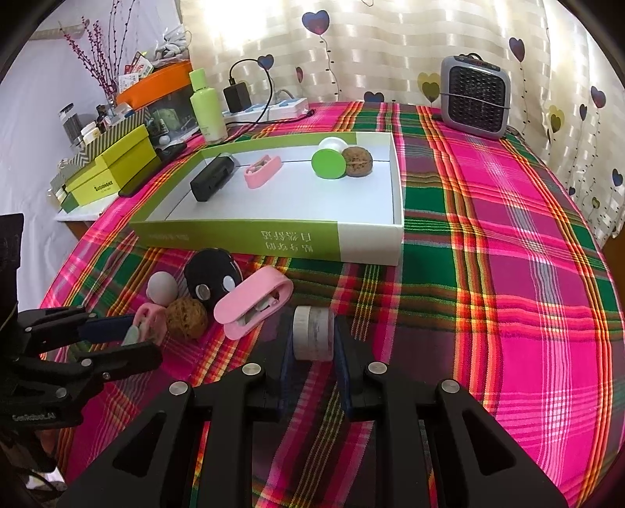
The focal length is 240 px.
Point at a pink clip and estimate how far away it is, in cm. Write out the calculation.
Position in the image: (252, 300)
Endpoints: (239, 283), (266, 318)
Apparent size = √((266 − 239)² + (318 − 283)²) = 44 px
Actual size ≈ 2.5 cm
Distance = focal length × actual size / apparent size = 240 × 2.5 / 44 = 13.6 cm
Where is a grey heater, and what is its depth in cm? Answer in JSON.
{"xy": [474, 87], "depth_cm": 22.2}
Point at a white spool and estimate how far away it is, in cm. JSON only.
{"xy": [313, 323], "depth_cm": 11.0}
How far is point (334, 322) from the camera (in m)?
0.112
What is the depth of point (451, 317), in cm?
12.0
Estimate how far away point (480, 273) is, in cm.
13.3
